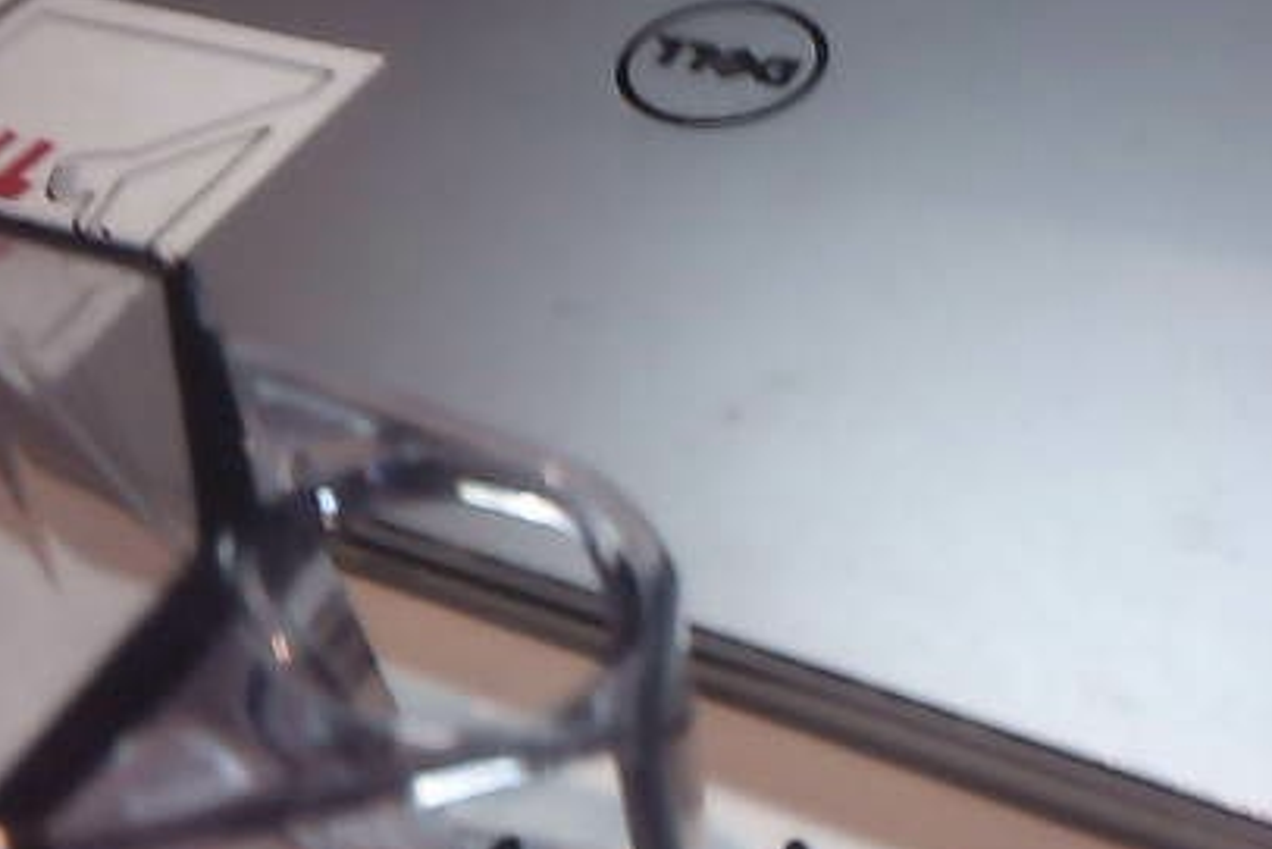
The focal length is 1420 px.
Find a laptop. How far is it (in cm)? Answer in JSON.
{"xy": [1101, 258], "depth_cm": 22.0}
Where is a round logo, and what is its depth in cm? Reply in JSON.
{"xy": [719, 61], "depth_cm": 26.6}
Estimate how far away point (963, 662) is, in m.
0.174
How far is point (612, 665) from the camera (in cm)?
19.5
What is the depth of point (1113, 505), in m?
0.188
